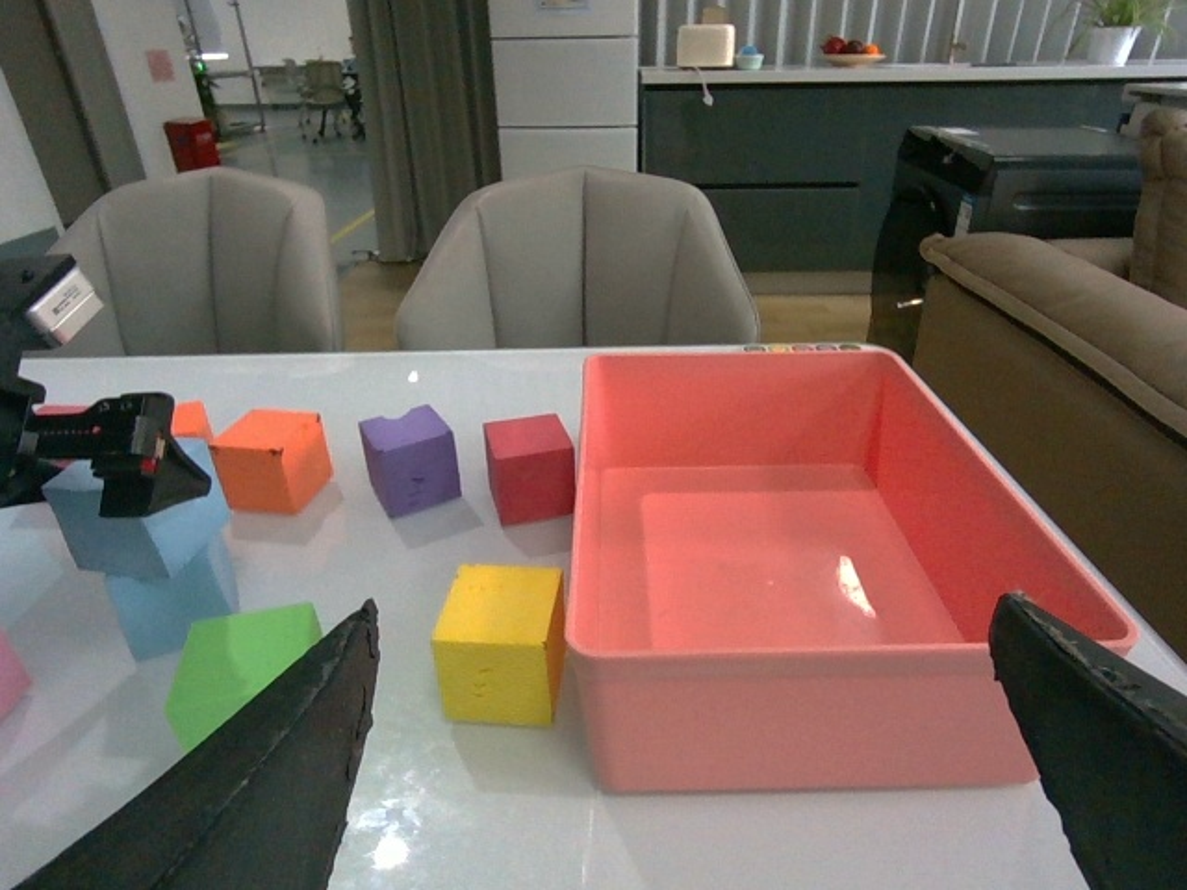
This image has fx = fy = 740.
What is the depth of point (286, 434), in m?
0.576
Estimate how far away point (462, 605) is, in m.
0.395
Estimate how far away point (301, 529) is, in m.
0.571
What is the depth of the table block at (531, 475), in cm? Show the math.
Real size ≈ 8.1 cm
Endpoints: (524, 417), (538, 520)
Apparent size = √((538 − 524)² + (520 − 417)²) = 104 px
Distance from the camera = focal length × real size / apparent size = 740 × 8.1 / 104 = 57.6 cm
